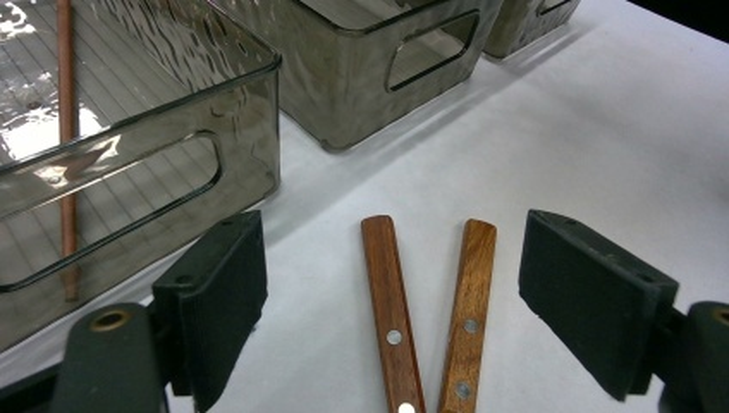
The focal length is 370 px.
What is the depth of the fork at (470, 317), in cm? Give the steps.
Actual size ≈ 1.5 cm
Edge pixels: (452, 315), (486, 319)
Size in pixels = √((486 - 452)² + (319 - 315)²) = 34 px
Distance = focal length × actual size / size in pixels = 370 × 1.5 / 34 = 16.3 cm
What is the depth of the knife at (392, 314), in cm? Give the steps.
Actual size ≈ 1.4 cm
Edge pixels: (374, 318), (408, 312)
Size in pixels = √((408 - 374)² + (318 - 312)²) = 35 px
Distance = focal length × actual size / size in pixels = 370 × 1.4 / 35 = 14.8 cm
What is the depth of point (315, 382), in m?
0.146
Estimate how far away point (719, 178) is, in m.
0.265
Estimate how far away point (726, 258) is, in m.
0.218
